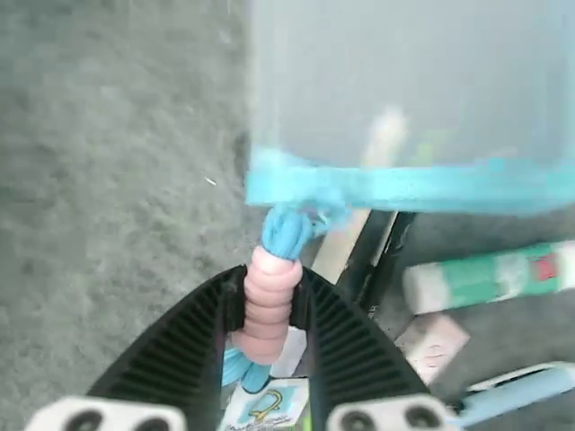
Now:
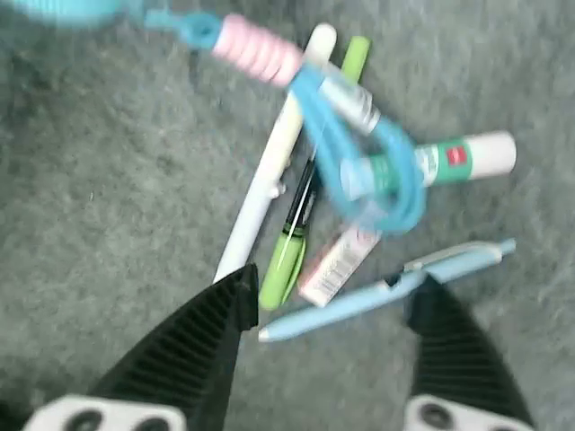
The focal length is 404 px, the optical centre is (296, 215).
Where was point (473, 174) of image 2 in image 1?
[563, 286]
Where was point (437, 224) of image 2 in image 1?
[515, 338]
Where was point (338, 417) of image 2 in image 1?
out of view
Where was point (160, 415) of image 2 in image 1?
on the gripper
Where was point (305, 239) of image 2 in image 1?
hidden
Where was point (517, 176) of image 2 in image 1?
out of view
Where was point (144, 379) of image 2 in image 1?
on the gripper
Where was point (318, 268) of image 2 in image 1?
hidden
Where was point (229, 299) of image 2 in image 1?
on the gripper
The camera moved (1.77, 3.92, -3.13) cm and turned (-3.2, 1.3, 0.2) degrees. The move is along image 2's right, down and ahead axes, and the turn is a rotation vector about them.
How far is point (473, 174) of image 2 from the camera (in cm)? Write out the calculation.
In image 1: (563, 286)
Lens distortion: small
Corrected for the turn = (563, 286) rotated by (3.2, -1.3, -0.2) degrees = (548, 261)
Disparity in y = 261 − 174 = 87 px
Pixels from centre = 261 − 215 = 46 px
Depth = (focal length × move down − pixels from centre × move ahead) ÷ disparity = (404 × 3.92 − 46 × (-3.13)) ÷ 87 = (1583.68 − (-143.98)) ÷ 87 = 1727.66 ÷ 87 = 19.9 cm
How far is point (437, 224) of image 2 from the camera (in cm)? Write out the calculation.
In image 1: (515, 338)
Lens distortion: small
Corrected for the turn = (515, 338) rotated by (3.2, -1.3, -0.2) degrees = (500, 312)
Disparity in y = 312 − 224 = 88 px
Pixels from centre = 312 − 215 = 97 px
Depth = (focal length × move down − pixels from centre × move ahead) ÷ disparity = (404 × 3.92 − 97 × (-3.13)) ÷ 88 = (1583.68 − (-303.61)) ÷ 88 = 1887.29 ÷ 88 = 21.4 cm
